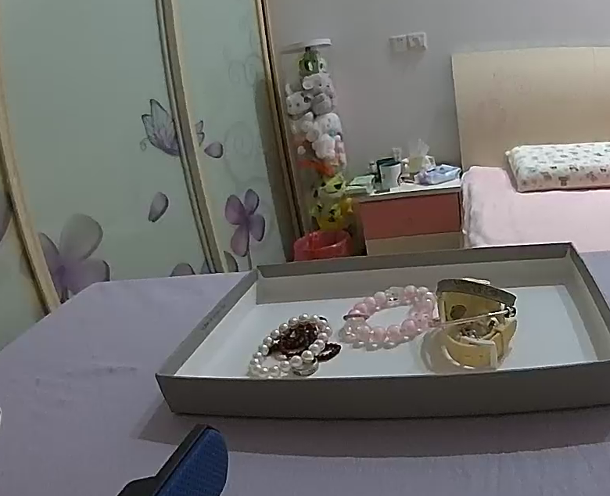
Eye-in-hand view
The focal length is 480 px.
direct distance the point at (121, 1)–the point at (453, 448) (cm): 157
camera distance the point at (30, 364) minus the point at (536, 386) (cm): 25
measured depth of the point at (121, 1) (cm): 133
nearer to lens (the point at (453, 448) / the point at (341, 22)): point at (453, 448)
